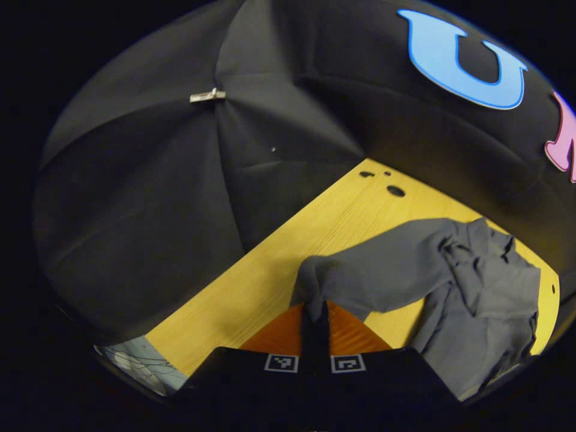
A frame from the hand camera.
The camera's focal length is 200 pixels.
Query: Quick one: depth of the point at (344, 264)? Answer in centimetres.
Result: 26.5 centimetres
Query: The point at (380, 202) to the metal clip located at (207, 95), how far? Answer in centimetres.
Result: 54.7 centimetres
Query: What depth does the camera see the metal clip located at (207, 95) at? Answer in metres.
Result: 0.383 metres
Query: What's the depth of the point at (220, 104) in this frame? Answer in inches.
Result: 16.9 inches
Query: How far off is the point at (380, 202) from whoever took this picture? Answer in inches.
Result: 15.8 inches
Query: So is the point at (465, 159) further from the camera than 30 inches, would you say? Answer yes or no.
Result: no
